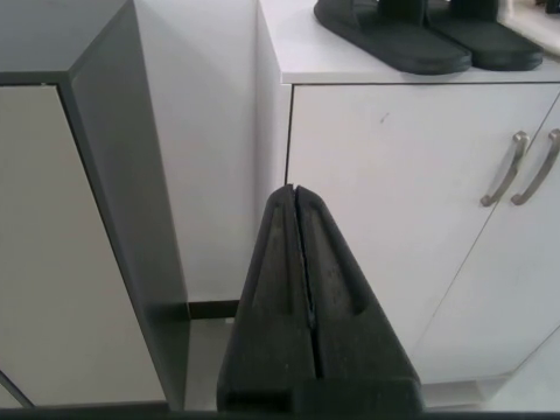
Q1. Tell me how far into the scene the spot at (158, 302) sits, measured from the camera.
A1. around 0.581 metres

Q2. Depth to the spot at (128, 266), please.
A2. around 0.432 metres

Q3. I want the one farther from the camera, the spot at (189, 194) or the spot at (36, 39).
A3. the spot at (189, 194)

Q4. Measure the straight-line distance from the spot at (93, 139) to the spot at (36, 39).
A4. around 0.104 metres

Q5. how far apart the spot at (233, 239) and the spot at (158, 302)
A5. around 0.242 metres

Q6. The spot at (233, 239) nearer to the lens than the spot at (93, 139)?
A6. no

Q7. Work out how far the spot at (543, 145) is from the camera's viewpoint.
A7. around 0.381 metres

